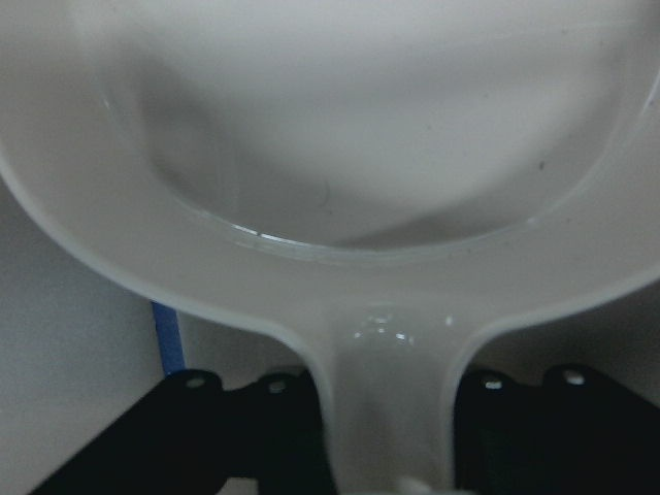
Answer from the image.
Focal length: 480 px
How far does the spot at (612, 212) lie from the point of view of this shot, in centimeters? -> 15.0 centimeters
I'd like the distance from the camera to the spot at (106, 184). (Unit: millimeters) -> 155 millimeters
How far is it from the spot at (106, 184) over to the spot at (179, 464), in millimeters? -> 100 millimeters
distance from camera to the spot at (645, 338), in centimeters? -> 18.3 centimeters
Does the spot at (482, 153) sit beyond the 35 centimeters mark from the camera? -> no
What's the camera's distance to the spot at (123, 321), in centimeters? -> 21.8 centimeters
